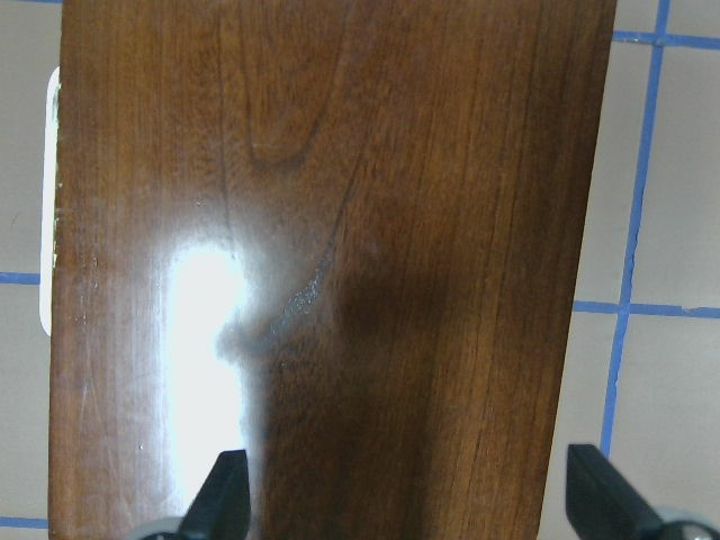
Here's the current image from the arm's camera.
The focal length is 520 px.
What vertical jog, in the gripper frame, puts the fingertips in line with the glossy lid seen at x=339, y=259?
0.053m up
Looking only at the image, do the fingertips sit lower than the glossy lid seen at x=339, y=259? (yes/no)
yes
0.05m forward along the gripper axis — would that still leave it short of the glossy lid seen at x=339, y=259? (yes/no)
yes
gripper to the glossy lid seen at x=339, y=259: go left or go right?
left
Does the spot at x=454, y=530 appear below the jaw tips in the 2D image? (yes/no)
yes
